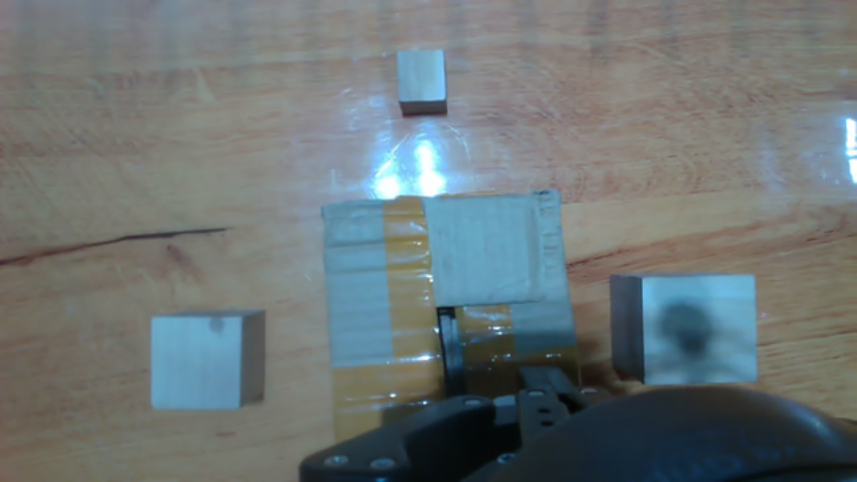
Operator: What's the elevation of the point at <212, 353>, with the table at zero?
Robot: 0.048 meters
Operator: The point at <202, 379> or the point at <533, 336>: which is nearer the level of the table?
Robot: The point at <202, 379>
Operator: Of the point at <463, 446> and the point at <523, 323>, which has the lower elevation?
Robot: The point at <523, 323>
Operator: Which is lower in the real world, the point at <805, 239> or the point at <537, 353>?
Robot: The point at <805, 239>
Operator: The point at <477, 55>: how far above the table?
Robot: 0.000 meters
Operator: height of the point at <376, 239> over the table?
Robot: 0.115 meters
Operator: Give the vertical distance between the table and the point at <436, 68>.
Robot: 0.029 meters
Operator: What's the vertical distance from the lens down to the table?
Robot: 0.382 meters
